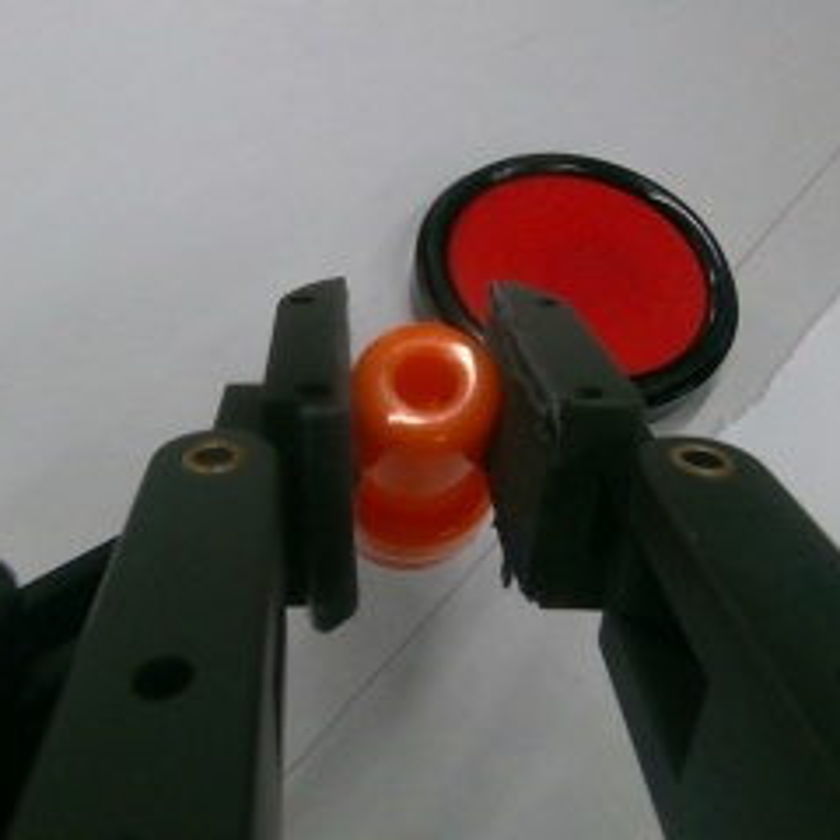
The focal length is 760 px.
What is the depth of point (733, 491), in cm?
7.2
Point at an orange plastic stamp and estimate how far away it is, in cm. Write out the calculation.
Pixel: (421, 372)
Opposite edges: (427, 323), (427, 565)
Apparent size = 565 - 323 = 242 px
Actual size ≈ 3.4 cm
Depth = focal length * actual size / apparent size = 760 * 3.4 / 242 = 10.7 cm
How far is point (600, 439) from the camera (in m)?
0.081
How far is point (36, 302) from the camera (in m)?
0.159
